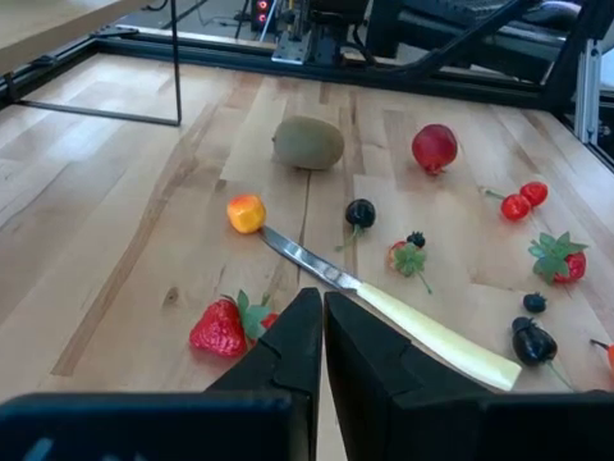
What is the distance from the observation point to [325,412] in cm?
22.4

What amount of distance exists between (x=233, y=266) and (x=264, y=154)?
0.178 meters

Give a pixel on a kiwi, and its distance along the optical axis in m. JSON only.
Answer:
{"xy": [307, 144], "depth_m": 0.407}

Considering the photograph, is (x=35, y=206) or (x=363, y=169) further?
(x=363, y=169)

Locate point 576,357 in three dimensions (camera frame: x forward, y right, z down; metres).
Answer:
(0.279, 0.177, 0.084)

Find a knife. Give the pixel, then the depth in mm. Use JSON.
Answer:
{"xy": [389, 297], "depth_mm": 286}

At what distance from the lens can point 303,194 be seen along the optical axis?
1.293 feet

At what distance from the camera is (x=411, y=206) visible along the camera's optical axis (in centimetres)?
39.9

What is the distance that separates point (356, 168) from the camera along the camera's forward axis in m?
0.446

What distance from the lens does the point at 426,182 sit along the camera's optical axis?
1.451ft

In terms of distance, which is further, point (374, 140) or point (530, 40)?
point (530, 40)

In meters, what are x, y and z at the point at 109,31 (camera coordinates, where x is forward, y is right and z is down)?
(0.674, -0.331, -0.333)

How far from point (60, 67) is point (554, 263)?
64.8 centimetres

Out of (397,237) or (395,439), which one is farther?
(397,237)

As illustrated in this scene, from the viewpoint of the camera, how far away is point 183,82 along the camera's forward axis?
586 millimetres

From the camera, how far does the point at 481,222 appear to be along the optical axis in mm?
394

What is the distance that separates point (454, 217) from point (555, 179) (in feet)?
0.582

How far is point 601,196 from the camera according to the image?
18.29 inches

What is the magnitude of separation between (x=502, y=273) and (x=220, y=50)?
0.558 metres
